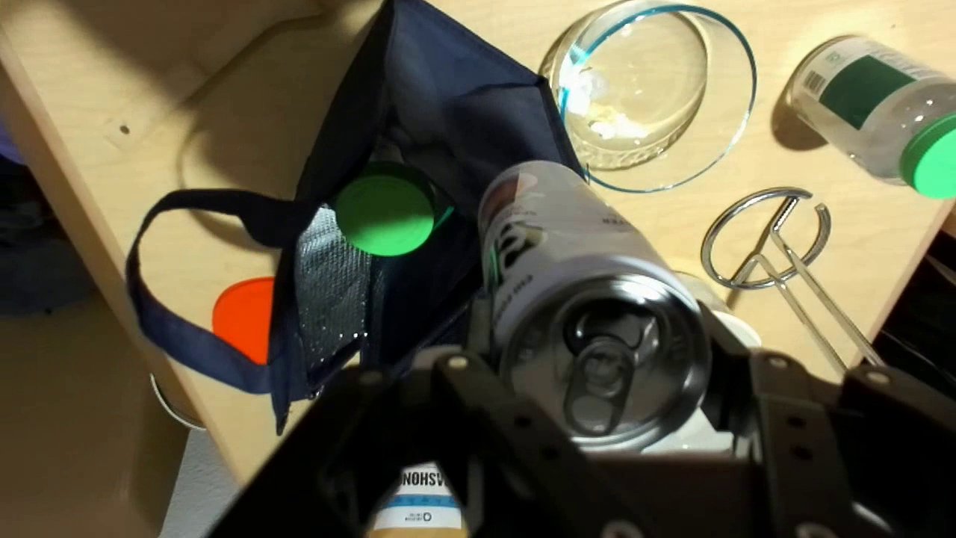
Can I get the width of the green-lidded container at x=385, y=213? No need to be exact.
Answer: It's about 62 millimetres across.
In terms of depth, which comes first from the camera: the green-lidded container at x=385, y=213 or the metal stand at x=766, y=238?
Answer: The green-lidded container.
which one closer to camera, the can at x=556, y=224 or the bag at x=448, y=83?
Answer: It's the can.
